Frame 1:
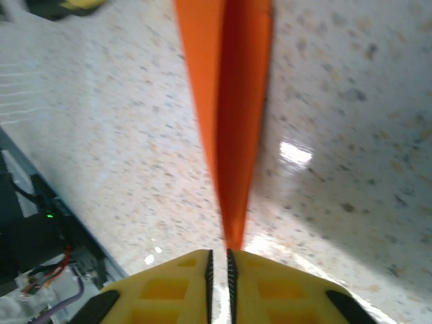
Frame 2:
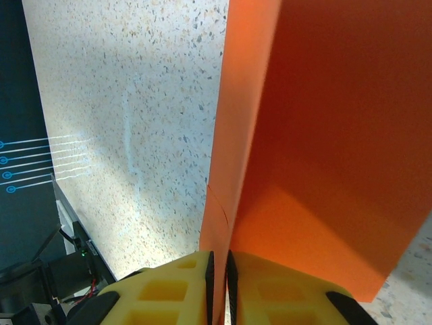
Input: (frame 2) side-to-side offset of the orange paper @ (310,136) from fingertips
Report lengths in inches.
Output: 1 inch to the right
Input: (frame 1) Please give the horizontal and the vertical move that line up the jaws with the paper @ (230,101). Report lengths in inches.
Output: 0 inches to the right, 2 inches up
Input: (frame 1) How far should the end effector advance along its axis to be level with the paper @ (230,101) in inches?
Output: 1 inch
